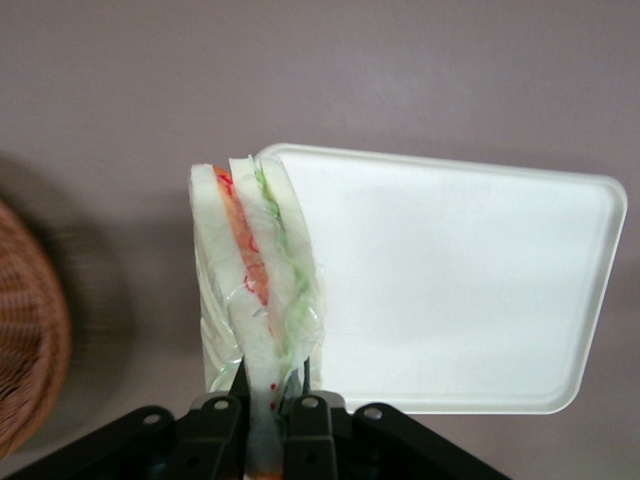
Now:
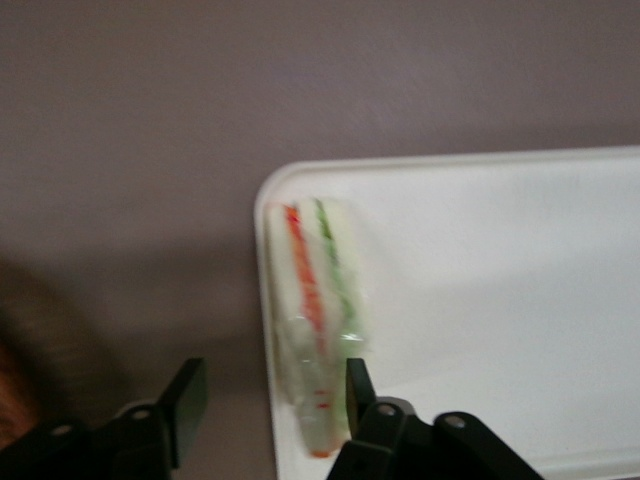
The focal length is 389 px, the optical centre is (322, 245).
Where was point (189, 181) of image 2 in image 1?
[200, 145]
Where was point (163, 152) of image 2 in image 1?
[183, 120]
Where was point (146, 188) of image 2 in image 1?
[166, 145]
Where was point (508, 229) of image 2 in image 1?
[433, 217]
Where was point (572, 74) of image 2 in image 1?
[494, 109]
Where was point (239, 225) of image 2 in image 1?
hidden
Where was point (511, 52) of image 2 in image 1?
[452, 86]
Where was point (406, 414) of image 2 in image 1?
on the gripper
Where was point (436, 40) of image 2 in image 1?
[398, 68]
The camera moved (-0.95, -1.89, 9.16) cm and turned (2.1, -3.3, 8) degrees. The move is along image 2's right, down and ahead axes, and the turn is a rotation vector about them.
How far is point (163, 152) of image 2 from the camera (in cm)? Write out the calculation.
Same point in image 1: (183, 120)
Lens distortion: small
Corrected for the turn = (183, 120) rotated by (-2.1, 3.3, -8) degrees = (194, 156)
Shift in x = 194 − 163 = 31 px
Pixels from centre = 194 − 322 = -128 px
Depth = (focal length × move right − pixels from centre × move ahead) / shift = (389 × (-0.95) − (-128) × 9.16) / 31 = (-369.55 − (-1172.48)) / 31 = 802.93 / 31 = 25.9 cm
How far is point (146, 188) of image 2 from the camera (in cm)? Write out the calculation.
Same point in image 1: (166, 145)
Lens distortion: small
Corrected for the turn = (166, 145) rotated by (-2.1, 3.3, -8) degrees = (182, 182)
Shift in x = 182 − 146 = 36 px
Pixels from centre = 182 − 322 = -140 px
Depth = (focal length × move right − pixels from centre × move ahead) / shift = (389 × (-0.95) − (-140) × 9.16) / 36 = (-369.55 − (-1282.4)) / 36 = 912.85 / 36 = 25.4 cm
